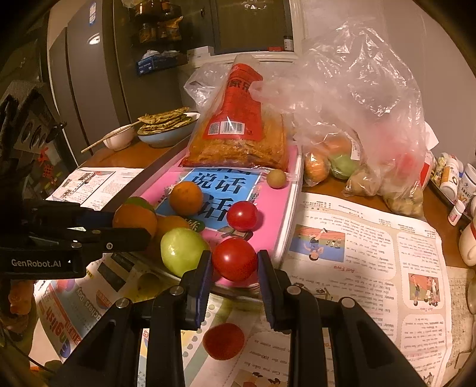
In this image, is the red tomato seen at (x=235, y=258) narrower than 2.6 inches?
yes
